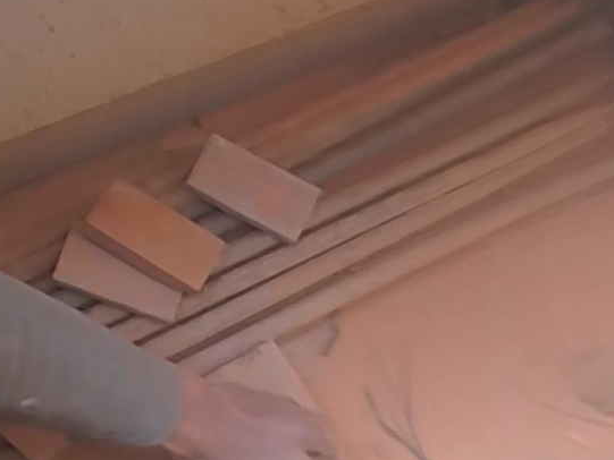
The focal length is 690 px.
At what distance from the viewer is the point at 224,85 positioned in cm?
71.5

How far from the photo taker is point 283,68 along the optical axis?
2.426 feet

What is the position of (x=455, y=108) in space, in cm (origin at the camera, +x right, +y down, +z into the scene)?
(14.9, -12.9, 78.6)

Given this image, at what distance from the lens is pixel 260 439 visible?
0.480 metres

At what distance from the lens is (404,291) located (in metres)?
0.718

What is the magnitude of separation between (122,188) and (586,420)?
496 mm

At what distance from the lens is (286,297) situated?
26.34 inches

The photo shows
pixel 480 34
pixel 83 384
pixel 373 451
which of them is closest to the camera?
pixel 83 384

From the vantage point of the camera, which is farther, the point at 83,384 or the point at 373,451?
the point at 373,451

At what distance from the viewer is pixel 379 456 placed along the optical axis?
2.185ft

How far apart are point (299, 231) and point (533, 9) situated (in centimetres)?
41.1

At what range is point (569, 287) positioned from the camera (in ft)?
2.596

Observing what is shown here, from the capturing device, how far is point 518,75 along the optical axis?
2.701 ft

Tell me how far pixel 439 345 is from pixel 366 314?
8.0 centimetres

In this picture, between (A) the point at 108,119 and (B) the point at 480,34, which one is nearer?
(A) the point at 108,119

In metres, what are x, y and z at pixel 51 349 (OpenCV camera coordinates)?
(-0.144, 0.068, 0.368)

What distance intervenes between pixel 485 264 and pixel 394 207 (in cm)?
11.3

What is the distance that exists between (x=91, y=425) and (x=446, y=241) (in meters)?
0.438

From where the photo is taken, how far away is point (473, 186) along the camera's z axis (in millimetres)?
767

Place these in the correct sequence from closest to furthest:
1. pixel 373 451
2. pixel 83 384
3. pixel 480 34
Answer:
pixel 83 384, pixel 373 451, pixel 480 34

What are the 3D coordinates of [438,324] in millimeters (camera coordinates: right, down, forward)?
(123, 94, 724)

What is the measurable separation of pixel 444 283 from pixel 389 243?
0.070 meters
